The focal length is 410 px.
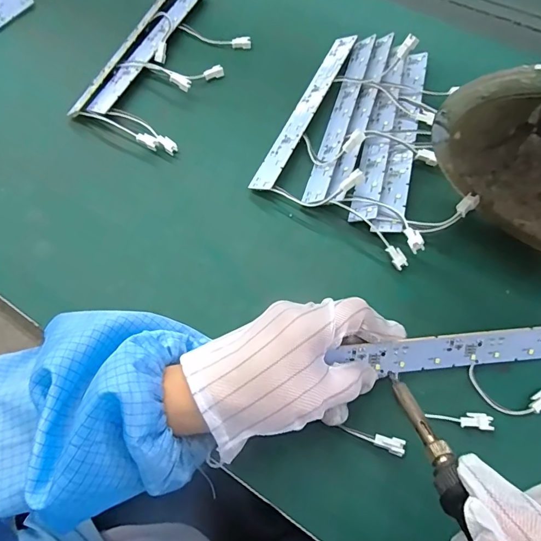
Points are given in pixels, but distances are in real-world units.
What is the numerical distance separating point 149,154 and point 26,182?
0.369ft

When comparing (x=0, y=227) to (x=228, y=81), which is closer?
(x=0, y=227)

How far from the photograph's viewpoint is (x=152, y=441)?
212 millimetres

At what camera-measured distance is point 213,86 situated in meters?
0.398

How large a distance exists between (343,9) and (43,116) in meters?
0.332

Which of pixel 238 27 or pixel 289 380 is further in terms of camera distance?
pixel 238 27

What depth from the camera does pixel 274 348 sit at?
228 millimetres

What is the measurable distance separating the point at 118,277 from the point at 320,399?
0.200 metres

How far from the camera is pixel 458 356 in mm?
270

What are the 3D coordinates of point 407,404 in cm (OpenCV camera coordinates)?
(8.0, 7.8, 23.7)

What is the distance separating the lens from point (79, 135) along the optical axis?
0.386m

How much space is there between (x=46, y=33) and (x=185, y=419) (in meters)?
0.454

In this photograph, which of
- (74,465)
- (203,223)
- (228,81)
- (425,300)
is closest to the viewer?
(74,465)

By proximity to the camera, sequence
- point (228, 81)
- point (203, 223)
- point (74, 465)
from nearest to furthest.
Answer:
point (74, 465), point (203, 223), point (228, 81)

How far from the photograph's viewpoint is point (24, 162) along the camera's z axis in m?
0.376

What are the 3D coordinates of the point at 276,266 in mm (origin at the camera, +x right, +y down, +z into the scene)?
(5, -3, 321)

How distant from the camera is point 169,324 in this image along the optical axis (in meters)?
0.286

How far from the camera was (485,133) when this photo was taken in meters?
0.272

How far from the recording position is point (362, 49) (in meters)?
0.392

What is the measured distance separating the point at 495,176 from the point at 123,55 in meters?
0.365

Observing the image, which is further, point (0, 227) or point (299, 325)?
point (0, 227)

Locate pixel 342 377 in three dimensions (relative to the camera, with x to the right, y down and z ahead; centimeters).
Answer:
(4.2, 6.3, 23.8)

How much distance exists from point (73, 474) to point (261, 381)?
10.3cm
